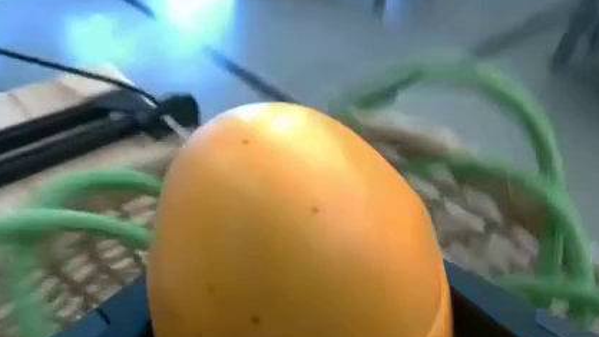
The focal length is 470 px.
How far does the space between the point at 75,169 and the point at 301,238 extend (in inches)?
20.89

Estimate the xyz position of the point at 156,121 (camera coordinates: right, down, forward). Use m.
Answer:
(-0.187, -0.062, 0.610)

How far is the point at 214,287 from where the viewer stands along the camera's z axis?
0.222 feet

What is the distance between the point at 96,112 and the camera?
24.13 inches

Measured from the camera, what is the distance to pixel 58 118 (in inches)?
23.07

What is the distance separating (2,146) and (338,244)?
0.587 meters

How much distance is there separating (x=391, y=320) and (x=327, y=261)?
1.4 centimetres

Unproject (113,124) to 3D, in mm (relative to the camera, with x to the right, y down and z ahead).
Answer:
(-237, -56, 589)

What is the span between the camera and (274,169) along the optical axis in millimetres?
71

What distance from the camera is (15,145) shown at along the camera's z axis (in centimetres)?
54.4

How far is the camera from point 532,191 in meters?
0.214

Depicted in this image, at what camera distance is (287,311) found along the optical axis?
0.219ft

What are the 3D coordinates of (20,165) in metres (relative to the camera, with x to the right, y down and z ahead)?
(-0.312, -0.004, 0.506)

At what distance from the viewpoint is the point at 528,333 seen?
2.96 inches

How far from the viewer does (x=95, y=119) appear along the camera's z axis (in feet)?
1.997

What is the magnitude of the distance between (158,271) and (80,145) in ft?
1.751
